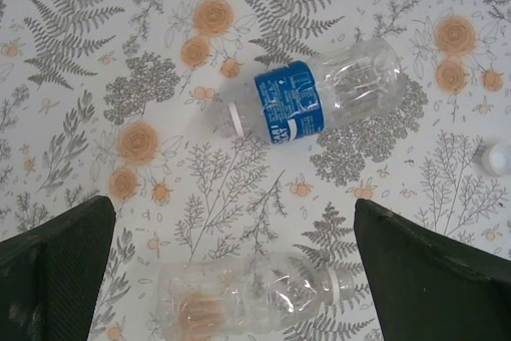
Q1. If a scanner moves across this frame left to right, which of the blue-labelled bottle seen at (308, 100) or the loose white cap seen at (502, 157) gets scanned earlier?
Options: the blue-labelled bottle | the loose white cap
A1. the blue-labelled bottle

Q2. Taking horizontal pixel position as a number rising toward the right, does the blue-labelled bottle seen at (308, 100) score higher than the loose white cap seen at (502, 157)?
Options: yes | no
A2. no

